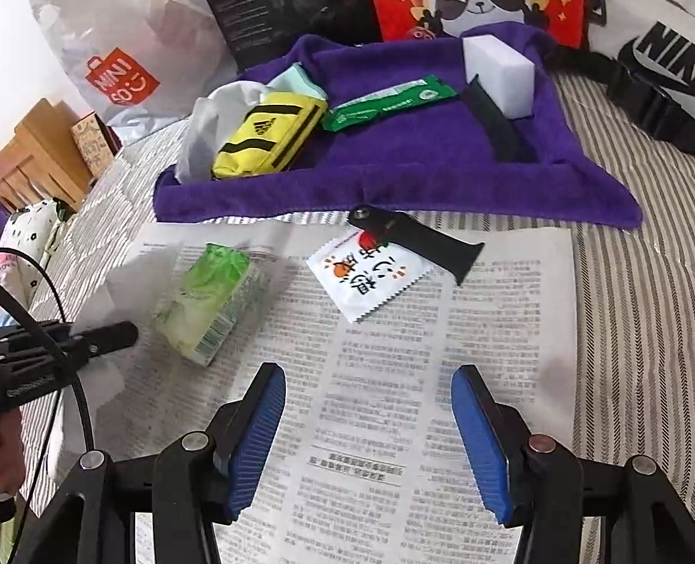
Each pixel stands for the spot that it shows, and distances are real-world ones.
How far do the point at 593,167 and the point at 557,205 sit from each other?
3.5 cm

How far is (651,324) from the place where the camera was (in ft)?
0.507

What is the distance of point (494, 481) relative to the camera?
2.73 inches

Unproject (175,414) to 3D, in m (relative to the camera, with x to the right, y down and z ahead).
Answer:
(-0.116, 0.088, 0.212)

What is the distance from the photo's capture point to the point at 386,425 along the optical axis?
0.174 meters

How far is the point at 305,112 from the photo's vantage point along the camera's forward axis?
0.945 ft

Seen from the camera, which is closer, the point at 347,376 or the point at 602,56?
the point at 347,376

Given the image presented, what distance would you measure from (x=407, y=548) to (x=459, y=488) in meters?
0.039

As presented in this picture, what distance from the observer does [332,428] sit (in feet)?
0.594

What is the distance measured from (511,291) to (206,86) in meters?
0.472

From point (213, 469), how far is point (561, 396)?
0.520 feet

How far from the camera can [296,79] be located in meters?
0.345

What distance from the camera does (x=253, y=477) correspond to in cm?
8.1

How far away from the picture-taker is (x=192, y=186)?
0.916ft

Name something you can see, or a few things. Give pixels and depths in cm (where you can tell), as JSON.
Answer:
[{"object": "soft green tissue pack", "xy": [210, 303], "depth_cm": 21.6}, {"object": "purple towel", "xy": [391, 184], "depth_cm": 22.9}, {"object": "striped bed", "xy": [688, 350]}]

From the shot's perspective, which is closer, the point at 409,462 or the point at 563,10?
the point at 409,462

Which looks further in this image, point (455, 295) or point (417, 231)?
point (417, 231)

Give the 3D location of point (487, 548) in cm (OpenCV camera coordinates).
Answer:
(6.2, 12.4, 12.6)
